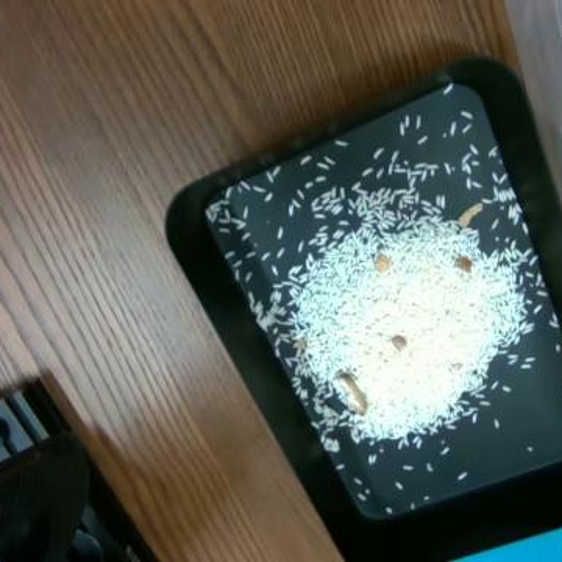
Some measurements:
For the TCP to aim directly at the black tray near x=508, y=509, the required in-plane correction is 11.6 cm right and 20.6 cm down.
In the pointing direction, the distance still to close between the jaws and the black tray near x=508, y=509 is 16.0 cm.
